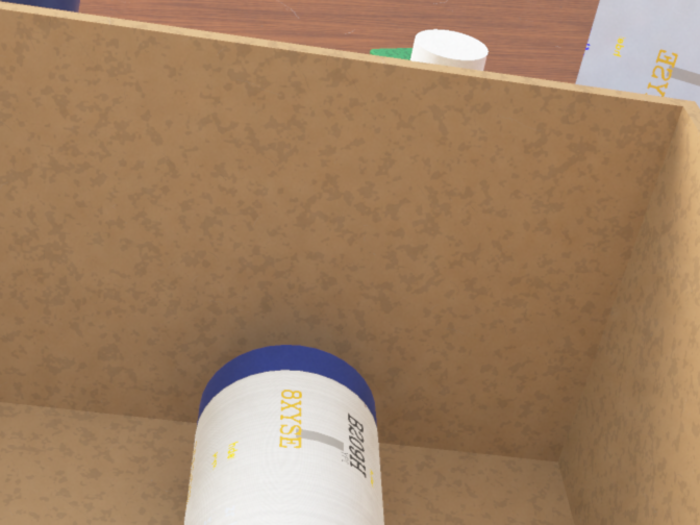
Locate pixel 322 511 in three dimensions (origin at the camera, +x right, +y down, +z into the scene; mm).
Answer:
(-8, 76, 348)

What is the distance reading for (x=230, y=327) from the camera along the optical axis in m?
0.444

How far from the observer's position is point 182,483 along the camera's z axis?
0.440 m

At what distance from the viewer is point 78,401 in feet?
1.516

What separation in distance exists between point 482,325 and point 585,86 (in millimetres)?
103

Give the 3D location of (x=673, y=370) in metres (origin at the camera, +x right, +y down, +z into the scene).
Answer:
(0.107, 0.036, 0.379)

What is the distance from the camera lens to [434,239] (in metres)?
0.425

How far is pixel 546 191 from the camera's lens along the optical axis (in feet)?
1.363

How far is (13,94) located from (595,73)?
1.400ft

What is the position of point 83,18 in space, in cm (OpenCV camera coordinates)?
(-8.8, -8.0, 37.7)

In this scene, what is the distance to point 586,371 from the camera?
46.1 cm

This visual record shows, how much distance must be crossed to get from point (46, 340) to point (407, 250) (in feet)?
0.475

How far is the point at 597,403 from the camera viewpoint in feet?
1.469

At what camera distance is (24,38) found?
37.8 centimetres

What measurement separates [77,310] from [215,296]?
0.053 metres

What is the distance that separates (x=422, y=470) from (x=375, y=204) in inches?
4.72

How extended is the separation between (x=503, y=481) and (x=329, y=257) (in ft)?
0.405

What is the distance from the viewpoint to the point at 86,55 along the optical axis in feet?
1.253
